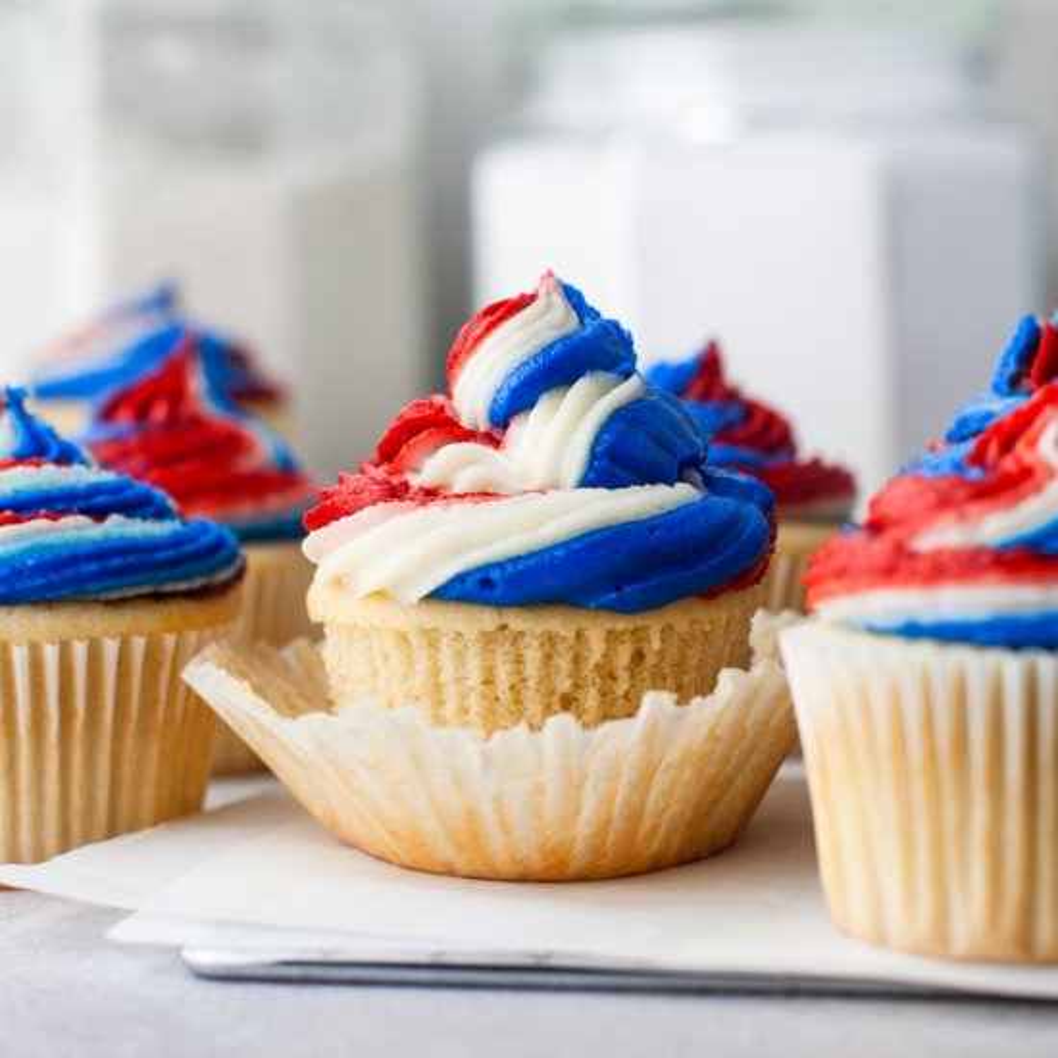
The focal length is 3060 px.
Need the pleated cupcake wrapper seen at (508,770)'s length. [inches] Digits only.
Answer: 3.3
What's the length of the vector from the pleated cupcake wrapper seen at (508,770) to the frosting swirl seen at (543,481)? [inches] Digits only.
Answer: 1.7
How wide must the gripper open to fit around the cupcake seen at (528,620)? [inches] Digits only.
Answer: 2.9
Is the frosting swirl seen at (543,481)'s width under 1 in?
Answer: no
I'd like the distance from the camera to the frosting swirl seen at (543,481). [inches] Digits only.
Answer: 17.7
